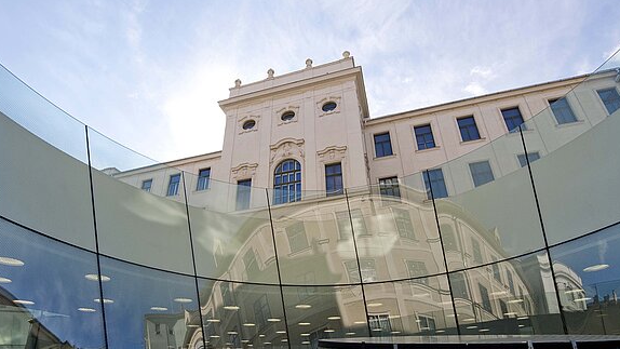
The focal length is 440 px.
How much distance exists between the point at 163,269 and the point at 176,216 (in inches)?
55.3

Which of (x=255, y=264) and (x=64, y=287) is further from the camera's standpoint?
(x=255, y=264)

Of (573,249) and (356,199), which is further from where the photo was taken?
(356,199)

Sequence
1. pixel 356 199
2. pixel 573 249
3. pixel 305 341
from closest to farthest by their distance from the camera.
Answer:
1. pixel 573 249
2. pixel 305 341
3. pixel 356 199

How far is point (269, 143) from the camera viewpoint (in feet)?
85.1

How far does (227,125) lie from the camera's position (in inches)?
1097

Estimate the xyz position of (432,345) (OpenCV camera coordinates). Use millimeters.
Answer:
(967, 1345, 3490)

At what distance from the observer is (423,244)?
1283 centimetres

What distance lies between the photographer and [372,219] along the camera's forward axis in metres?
13.7

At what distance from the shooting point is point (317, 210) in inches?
548

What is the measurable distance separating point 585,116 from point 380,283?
680 cm

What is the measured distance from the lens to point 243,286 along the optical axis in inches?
441

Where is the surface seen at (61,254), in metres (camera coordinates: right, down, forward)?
(-4.00, 1.28, 7.14)

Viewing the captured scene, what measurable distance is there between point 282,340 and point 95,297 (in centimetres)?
513

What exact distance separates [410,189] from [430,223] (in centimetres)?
119

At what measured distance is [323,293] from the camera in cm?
1268

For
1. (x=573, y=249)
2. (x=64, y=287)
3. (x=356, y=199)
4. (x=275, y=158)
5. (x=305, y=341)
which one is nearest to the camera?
(x=64, y=287)

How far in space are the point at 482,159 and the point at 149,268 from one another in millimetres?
9113

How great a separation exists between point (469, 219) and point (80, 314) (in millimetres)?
9632

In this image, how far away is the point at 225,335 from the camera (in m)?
9.97

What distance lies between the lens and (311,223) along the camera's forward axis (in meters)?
13.5

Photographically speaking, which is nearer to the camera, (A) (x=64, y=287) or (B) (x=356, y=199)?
(A) (x=64, y=287)

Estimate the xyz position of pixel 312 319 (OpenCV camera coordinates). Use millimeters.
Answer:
(74, 3937, 12058)
